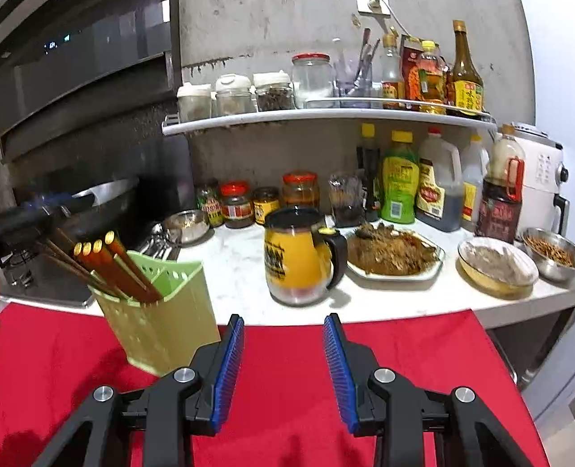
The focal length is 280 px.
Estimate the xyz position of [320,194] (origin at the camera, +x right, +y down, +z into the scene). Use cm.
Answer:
(9.2, -10.8, 75.2)

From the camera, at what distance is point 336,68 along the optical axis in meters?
0.54

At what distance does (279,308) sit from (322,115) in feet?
1.30

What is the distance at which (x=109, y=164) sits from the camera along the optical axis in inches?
28.50

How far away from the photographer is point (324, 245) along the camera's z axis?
1.276 feet

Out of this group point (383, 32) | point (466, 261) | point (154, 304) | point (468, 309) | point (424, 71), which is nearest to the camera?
point (154, 304)

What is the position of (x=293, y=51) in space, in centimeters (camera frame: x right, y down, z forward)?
(1.8, -46.7, 59.6)

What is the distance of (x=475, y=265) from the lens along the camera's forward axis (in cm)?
41.1

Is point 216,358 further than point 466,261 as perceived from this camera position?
No

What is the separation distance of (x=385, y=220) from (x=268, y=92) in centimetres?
43.8

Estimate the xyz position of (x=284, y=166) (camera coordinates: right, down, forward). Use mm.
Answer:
(-9, -178, 725)

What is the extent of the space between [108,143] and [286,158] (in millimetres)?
557

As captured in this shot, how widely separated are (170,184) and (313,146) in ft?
1.38

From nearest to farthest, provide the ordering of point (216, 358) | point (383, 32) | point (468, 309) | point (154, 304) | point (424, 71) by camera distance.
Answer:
point (216, 358)
point (154, 304)
point (468, 309)
point (424, 71)
point (383, 32)

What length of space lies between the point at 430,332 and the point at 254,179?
576 mm

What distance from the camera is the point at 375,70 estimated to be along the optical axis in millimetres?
540

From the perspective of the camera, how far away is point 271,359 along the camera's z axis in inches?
12.61

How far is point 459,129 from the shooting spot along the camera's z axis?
594 mm

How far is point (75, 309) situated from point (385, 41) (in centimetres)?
88.3

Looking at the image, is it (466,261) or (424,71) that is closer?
(466,261)

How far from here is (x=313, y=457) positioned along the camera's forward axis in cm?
19.7

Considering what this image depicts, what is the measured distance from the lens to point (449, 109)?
529mm
